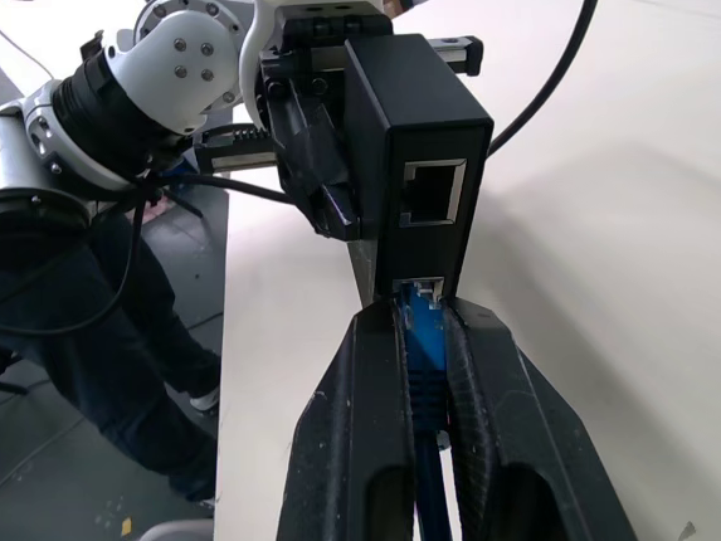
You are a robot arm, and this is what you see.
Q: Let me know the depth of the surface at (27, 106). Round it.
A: Depth: 25 centimetres.
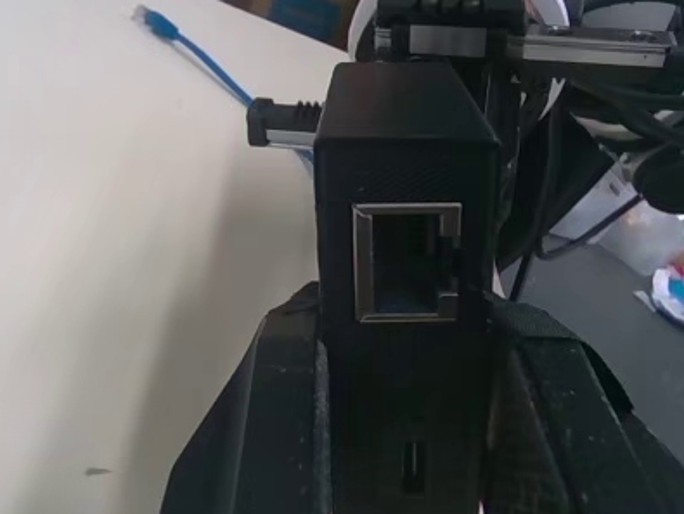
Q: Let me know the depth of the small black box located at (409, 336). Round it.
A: Depth: 8 centimetres.
